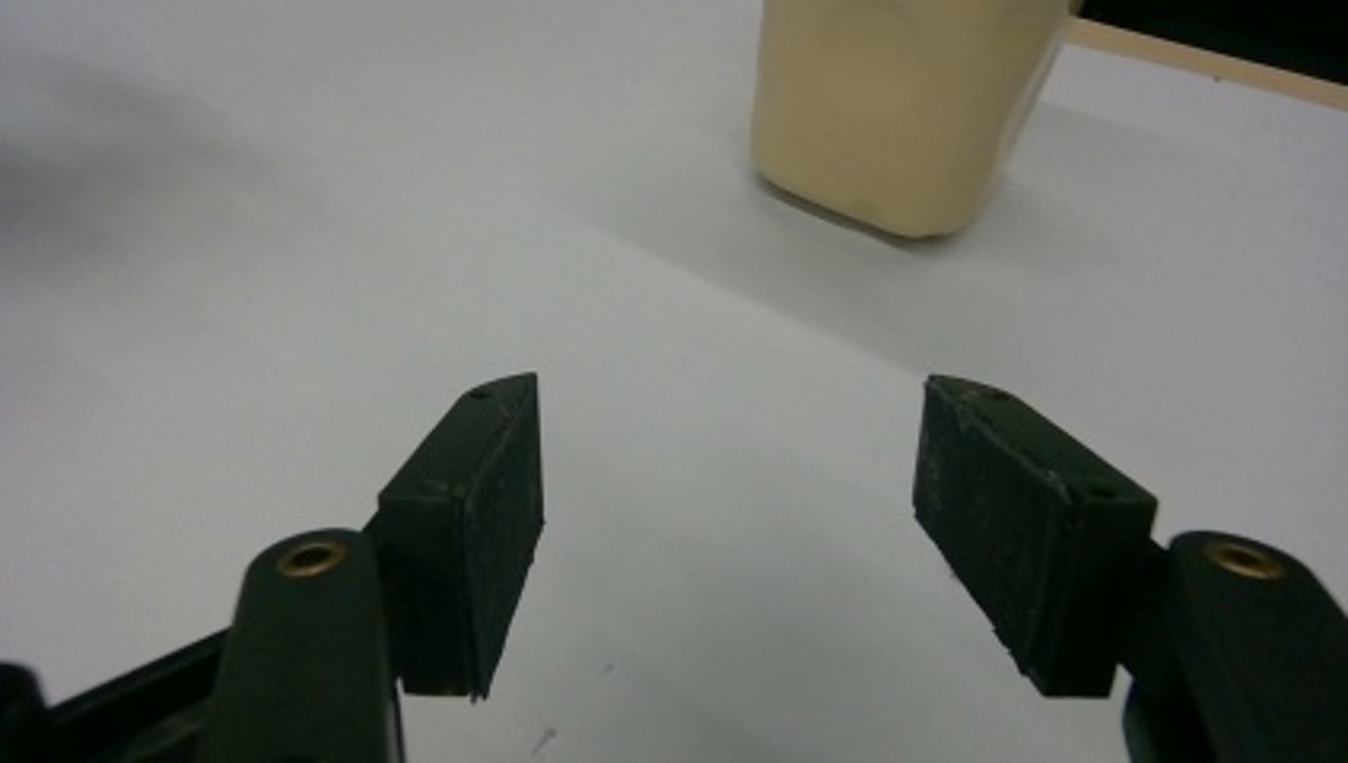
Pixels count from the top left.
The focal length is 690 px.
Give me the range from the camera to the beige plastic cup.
Somewhere near 8.1 inches.
